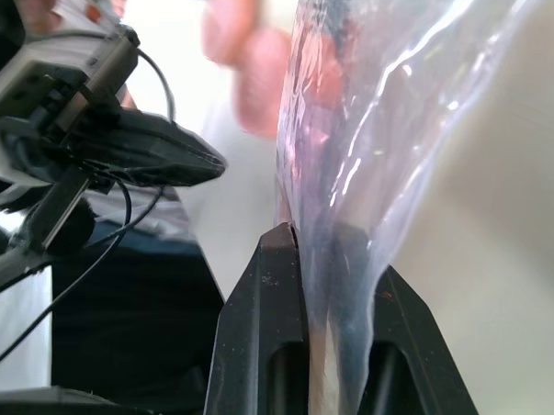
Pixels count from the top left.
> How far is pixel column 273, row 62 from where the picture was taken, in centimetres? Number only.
20.0
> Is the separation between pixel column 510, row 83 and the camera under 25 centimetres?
yes
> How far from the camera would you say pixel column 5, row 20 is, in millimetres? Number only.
137
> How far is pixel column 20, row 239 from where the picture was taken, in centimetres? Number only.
15.7
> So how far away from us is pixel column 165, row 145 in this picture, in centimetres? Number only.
15.5
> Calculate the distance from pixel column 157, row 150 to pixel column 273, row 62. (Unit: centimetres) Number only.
8.8
